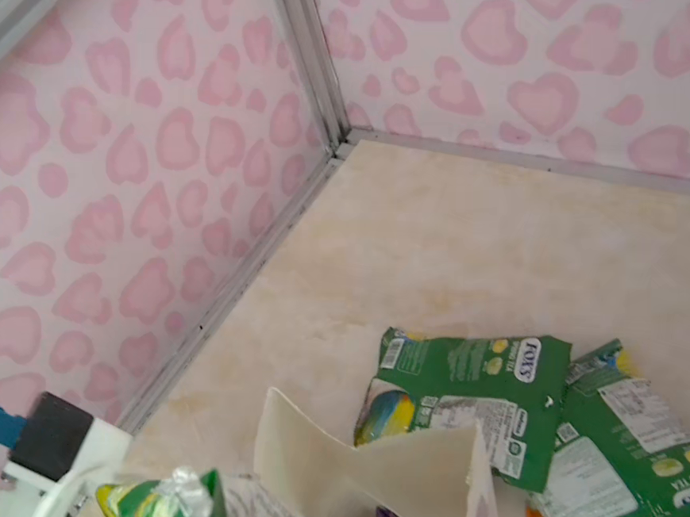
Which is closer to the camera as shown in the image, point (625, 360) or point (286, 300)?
point (625, 360)

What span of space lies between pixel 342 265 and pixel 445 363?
19.5 cm

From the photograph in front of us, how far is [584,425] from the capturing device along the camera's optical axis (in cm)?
47.1

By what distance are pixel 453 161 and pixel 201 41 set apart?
0.34 meters

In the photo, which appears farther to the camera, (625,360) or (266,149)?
(266,149)

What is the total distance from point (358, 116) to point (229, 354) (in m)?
0.40

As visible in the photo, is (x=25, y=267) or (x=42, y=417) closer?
(x=42, y=417)

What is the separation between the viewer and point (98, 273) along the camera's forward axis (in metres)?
0.61

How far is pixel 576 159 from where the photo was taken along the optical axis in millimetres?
710

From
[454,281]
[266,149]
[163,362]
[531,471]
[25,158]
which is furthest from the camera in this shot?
[266,149]

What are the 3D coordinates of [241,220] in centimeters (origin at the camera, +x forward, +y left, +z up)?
(79.0, 15.6, 5.2)

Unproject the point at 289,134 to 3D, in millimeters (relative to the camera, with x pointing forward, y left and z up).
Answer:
(826, 90, 169)

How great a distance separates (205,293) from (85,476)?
1.921 feet

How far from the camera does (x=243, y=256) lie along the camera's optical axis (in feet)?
2.65

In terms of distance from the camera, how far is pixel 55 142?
532mm

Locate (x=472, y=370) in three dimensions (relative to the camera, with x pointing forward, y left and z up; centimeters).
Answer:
(52.4, -11.0, -10.0)

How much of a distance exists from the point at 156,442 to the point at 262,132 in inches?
16.85

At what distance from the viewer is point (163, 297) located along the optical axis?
703 millimetres

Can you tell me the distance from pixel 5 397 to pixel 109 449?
0.46 meters

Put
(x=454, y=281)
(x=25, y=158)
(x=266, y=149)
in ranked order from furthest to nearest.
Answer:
(x=266, y=149) > (x=454, y=281) > (x=25, y=158)

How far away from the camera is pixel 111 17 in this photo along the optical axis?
0.56 meters

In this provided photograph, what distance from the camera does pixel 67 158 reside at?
1.799 ft

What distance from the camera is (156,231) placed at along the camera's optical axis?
66.8 centimetres
